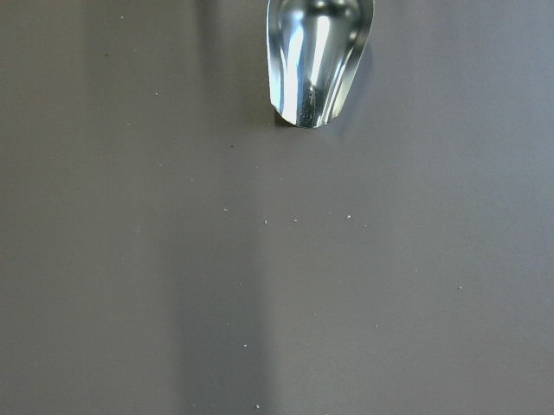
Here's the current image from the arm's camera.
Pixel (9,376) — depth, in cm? 40.4 centimeters
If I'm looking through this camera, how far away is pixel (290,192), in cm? 39.3 centimeters
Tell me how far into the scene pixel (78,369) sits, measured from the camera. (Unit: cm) 39.8 centimeters
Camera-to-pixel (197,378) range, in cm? 38.7 centimeters
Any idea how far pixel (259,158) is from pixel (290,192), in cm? 4.6 centimeters
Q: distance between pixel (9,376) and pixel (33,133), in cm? 25.1 centimeters
